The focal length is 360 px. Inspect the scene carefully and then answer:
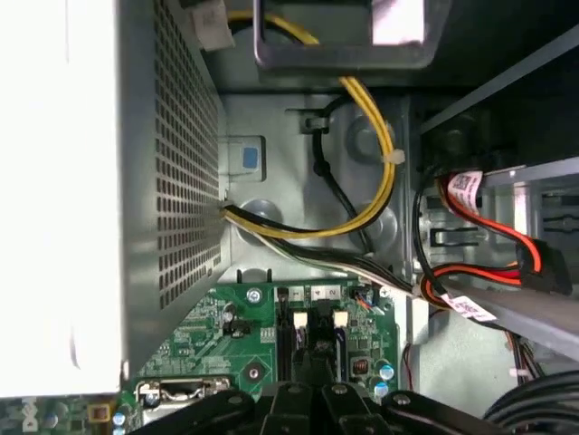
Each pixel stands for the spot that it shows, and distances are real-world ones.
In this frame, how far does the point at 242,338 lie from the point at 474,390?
150mm

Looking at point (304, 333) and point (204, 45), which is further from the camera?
point (304, 333)

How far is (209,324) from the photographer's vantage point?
0.648 ft

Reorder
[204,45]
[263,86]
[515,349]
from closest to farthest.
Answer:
[204,45] → [515,349] → [263,86]

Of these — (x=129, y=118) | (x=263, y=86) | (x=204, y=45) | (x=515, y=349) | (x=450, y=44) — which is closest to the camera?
(x=129, y=118)

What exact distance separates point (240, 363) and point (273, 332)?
0.083 ft

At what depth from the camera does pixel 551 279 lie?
12.5 cm

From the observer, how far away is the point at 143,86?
67mm

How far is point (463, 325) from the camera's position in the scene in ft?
0.722

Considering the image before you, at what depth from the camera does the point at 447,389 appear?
22.0 centimetres

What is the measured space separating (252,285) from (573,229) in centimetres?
19.3

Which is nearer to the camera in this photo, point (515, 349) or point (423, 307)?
point (515, 349)

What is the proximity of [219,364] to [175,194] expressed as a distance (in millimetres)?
138

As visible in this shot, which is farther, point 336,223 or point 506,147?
point 336,223

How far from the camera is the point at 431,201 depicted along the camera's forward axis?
0.684 feet

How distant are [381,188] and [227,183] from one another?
93 mm

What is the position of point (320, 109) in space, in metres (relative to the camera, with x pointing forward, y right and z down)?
(0.210, 0.019, -0.066)

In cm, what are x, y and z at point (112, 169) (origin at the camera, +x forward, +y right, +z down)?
(5.5, -2.7, -0.8)

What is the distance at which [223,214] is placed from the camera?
178 mm

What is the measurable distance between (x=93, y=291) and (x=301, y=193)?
163mm

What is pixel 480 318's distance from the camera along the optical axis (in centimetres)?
12.9

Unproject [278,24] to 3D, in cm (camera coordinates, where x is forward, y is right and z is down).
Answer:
(11.8, -0.3, -6.5)

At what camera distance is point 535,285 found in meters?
0.128
